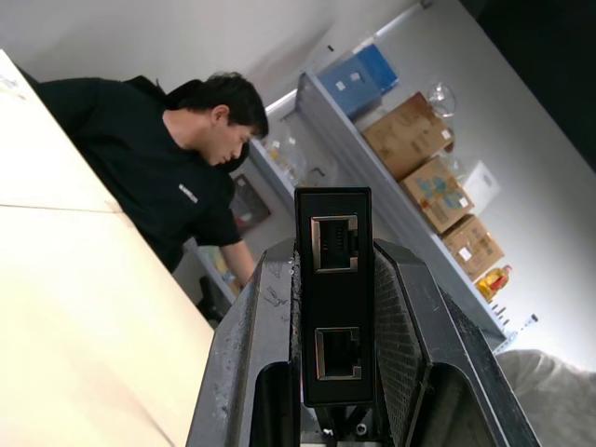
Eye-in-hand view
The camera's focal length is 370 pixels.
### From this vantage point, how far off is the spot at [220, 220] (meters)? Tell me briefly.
Somewhere near 1.036 m.

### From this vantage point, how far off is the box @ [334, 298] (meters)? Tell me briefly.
Somewhere near 0.096 m.

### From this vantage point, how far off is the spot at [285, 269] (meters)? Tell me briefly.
Somewhere near 0.079 m.

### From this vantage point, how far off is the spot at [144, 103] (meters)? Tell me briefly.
Somewhere near 0.886 m.

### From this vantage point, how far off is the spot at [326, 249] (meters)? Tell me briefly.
Somewhere near 0.097 m.

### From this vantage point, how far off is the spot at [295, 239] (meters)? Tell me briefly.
Somewhere near 0.097 m.

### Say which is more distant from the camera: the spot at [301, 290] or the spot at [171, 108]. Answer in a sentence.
The farther one is the spot at [171, 108].

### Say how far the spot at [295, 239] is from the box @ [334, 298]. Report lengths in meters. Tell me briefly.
Straight line: 0.018 m.

